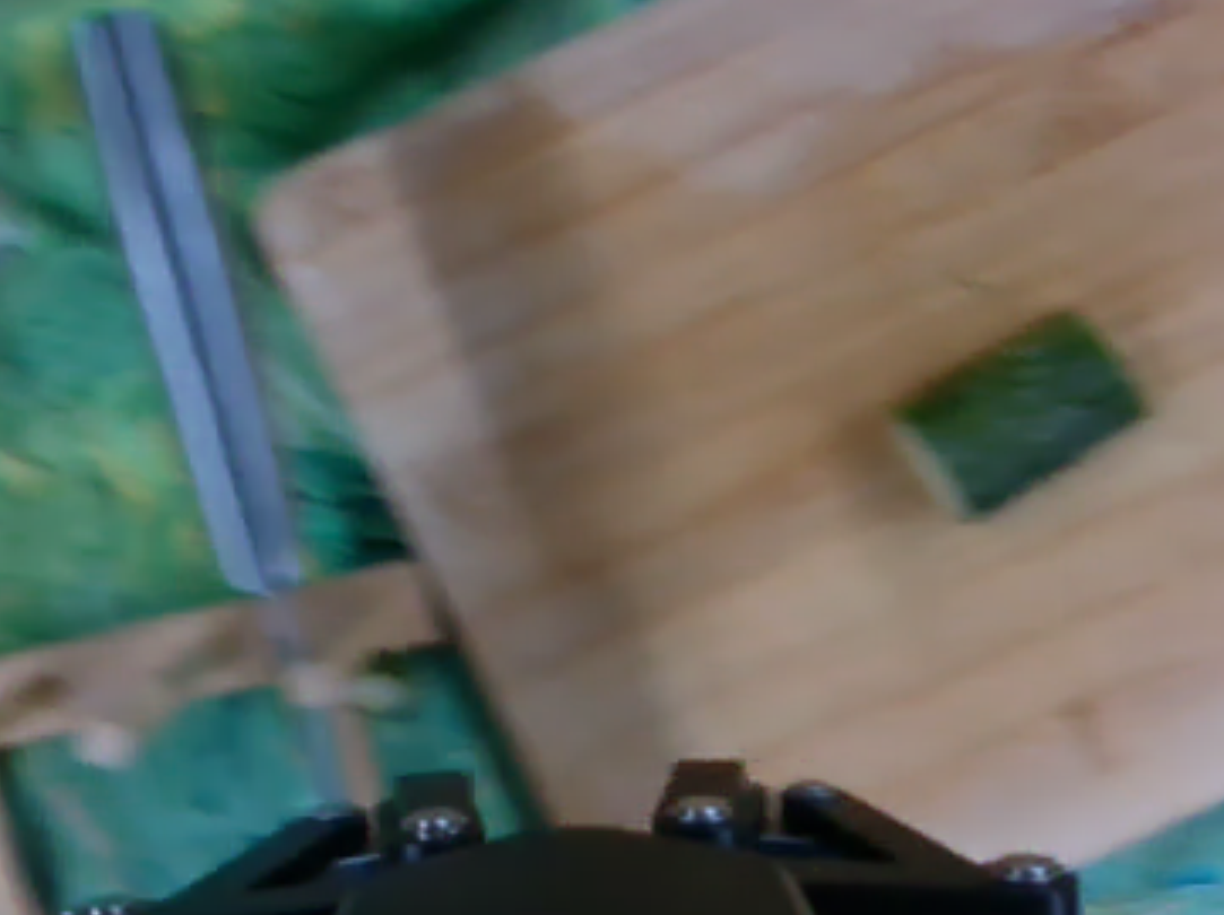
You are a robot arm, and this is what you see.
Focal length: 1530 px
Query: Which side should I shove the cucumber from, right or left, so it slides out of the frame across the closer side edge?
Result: left
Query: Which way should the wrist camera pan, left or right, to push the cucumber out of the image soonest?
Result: left
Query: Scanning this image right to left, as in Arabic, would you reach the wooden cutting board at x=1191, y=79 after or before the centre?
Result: before
